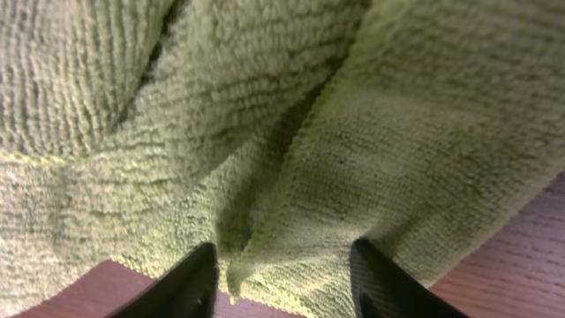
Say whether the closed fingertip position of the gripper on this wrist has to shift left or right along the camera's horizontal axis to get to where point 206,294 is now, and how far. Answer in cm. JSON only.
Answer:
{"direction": "left", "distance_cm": 2.2}

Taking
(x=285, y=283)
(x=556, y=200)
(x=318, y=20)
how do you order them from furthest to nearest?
(x=285, y=283), (x=556, y=200), (x=318, y=20)

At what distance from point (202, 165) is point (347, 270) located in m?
0.064

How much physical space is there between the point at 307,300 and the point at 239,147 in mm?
68

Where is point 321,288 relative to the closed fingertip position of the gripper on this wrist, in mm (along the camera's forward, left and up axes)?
(10, -16, -13)

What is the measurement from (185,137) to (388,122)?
0.158ft

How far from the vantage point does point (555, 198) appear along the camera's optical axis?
75 mm

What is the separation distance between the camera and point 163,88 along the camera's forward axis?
0.198ft

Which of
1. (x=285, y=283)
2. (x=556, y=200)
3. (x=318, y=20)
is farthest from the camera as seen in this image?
(x=285, y=283)

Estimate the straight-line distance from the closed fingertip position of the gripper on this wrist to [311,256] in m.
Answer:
0.011

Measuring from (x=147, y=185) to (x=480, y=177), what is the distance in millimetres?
85

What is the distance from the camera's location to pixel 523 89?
6.1 cm

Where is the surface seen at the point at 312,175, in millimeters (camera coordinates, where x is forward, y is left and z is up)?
(79, -9, -5)

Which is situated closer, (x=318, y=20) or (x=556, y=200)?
(x=318, y=20)

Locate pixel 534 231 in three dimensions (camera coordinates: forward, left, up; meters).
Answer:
(0.081, -0.073, -0.021)

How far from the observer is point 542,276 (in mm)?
89

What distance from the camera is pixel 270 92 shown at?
6.1cm

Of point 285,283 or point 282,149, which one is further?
point 285,283

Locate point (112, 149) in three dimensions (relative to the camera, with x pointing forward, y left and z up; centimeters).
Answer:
(6.8, 4.0, 0.2)

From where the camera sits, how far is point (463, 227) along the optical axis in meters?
0.081

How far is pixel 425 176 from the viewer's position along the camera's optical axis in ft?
0.251

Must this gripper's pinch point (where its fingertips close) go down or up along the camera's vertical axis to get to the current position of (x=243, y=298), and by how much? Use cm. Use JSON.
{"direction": "down", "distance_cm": 2.2}

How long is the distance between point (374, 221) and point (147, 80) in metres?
0.071

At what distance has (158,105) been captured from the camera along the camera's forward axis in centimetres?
6.2

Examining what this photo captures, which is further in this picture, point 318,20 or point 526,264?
point 526,264

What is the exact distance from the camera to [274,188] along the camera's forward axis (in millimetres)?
83
